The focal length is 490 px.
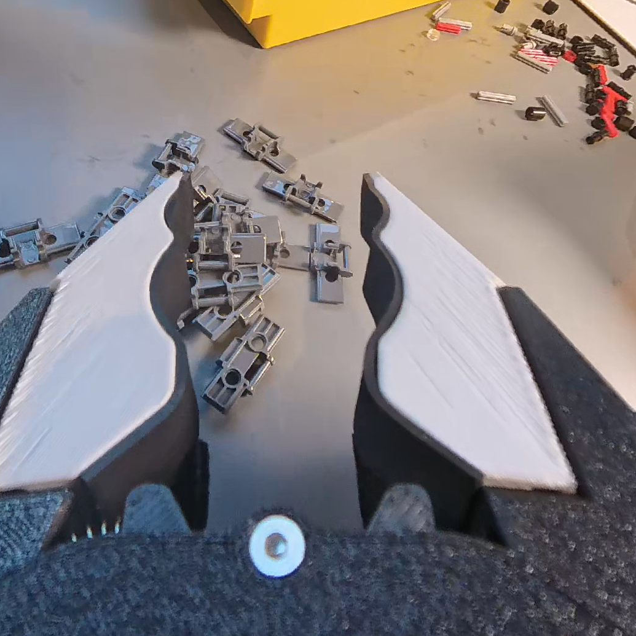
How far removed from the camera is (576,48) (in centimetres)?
31.9

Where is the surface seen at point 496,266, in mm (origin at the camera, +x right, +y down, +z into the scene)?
(81, -27, 234)

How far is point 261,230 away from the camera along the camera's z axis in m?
0.201

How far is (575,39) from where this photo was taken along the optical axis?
0.325m

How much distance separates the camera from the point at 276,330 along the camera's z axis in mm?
191

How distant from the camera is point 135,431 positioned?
0.227 feet

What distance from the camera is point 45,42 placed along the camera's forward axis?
222 millimetres

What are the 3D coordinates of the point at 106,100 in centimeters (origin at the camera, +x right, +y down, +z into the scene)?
(-10.4, -10.6, 21.7)

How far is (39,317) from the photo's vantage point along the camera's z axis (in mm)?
83

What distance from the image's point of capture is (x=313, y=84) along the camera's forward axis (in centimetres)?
25.4

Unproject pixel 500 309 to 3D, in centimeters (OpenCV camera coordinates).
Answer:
(3.2, -0.3, 9.1)

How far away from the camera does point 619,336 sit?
0.235 m
